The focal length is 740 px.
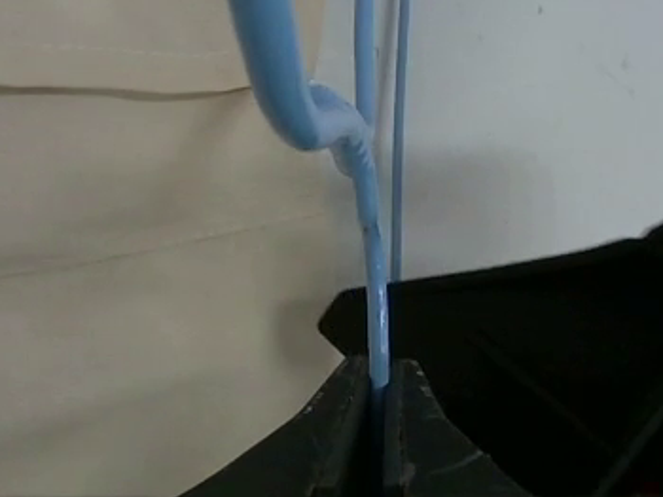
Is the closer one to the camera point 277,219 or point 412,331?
point 412,331

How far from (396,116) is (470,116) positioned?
1.42 inches

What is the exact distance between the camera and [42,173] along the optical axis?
0.598 ft

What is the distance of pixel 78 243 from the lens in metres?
0.19

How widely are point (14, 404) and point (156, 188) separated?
62 millimetres

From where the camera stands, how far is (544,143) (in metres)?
0.31

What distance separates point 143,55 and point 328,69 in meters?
0.07

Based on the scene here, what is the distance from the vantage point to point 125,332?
0.638 ft

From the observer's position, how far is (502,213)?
0.29m

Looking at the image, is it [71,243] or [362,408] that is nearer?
[362,408]

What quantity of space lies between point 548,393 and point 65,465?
0.12 m

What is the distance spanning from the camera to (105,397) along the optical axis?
0.624ft

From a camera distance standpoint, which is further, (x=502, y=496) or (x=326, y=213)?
(x=326, y=213)

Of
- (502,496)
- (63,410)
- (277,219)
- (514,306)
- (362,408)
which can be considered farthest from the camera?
(277,219)

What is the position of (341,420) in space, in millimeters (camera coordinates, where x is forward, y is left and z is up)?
(106, -2, -25)

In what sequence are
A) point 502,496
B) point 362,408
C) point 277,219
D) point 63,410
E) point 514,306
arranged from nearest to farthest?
point 502,496 → point 362,408 → point 514,306 → point 63,410 → point 277,219

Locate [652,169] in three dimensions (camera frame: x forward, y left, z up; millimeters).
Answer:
(348, -157, 39)

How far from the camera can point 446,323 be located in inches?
6.64

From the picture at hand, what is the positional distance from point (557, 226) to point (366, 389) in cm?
21.1

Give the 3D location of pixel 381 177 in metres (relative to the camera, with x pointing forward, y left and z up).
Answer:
(0.261, -0.018, 0.025)

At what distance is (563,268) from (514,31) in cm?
16.7

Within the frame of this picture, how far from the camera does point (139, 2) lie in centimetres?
19.3

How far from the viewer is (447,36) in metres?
0.28
